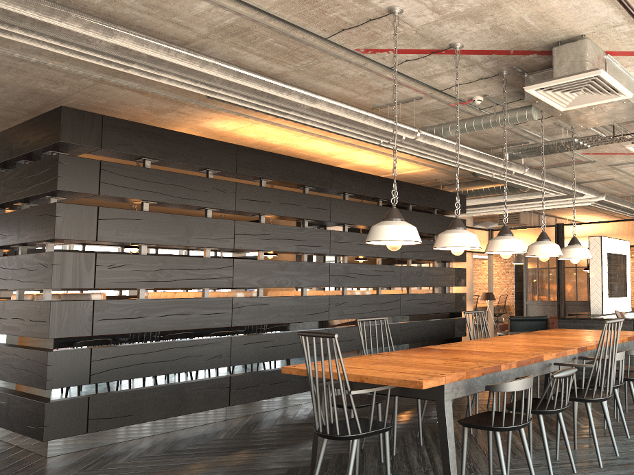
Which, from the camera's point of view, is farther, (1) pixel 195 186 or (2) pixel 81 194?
(1) pixel 195 186

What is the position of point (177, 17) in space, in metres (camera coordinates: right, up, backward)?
(-0.89, 1.48, -4.31)

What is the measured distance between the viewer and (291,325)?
6652mm

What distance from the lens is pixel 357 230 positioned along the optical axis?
33.5 ft

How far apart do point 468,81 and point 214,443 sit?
3.75 m

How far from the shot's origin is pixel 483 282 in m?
19.2

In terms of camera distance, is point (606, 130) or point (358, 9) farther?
point (606, 130)

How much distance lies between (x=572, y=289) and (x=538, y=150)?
25.7 feet

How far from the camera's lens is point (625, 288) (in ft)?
29.7

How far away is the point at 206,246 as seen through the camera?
6040mm

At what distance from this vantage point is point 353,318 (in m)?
7.15

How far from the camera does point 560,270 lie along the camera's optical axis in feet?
39.6

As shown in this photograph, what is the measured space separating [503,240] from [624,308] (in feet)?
19.9

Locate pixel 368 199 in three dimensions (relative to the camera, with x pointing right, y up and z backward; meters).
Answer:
(0.68, 0.50, -7.74)

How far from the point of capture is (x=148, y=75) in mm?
4415

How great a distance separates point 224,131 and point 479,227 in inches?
349

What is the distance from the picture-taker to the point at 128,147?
5.65m

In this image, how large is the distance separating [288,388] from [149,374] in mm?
1474

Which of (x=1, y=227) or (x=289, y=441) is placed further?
(x=1, y=227)

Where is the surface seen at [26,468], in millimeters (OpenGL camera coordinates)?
(-1985, -1671, -4924)

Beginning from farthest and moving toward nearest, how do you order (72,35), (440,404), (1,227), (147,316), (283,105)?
(1,227) > (147,316) > (283,105) > (72,35) > (440,404)

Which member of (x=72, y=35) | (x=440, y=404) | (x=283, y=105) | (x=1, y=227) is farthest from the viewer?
(x=1, y=227)

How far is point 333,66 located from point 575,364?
308 centimetres
